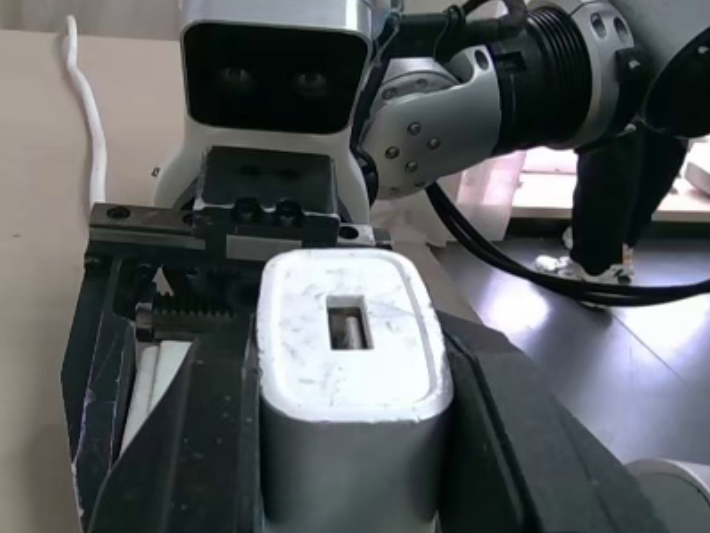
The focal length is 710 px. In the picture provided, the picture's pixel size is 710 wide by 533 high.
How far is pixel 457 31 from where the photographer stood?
0.274m

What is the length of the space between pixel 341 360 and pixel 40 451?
12.9cm

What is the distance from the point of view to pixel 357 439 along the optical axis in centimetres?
7.6

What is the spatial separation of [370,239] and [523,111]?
0.131 m

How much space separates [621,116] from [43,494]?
254 millimetres

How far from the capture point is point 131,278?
17.3 cm

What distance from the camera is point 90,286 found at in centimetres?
17.0

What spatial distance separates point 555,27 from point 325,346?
242 millimetres

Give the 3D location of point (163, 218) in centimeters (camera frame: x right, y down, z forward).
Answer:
(-4.9, -1.2, 17.5)

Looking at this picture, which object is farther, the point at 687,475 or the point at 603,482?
the point at 687,475

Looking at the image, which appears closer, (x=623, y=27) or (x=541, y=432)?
(x=541, y=432)

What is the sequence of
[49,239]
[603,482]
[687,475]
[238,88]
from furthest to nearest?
[687,475] → [49,239] → [238,88] → [603,482]

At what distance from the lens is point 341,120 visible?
175mm

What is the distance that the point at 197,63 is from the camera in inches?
6.06

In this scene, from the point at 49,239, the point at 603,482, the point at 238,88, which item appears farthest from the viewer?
the point at 49,239

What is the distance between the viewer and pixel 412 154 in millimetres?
271

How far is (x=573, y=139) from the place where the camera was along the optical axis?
0.303 metres

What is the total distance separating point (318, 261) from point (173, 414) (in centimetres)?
3.7

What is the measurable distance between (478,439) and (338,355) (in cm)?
1.9

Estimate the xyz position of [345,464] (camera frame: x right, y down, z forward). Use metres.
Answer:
(-0.001, 0.022, 0.078)

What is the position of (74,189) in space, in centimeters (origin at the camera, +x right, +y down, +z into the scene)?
(-13.3, -3.6, 32.0)

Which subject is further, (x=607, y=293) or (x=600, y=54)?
(x=607, y=293)

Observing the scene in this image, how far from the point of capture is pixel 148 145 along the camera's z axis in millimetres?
382
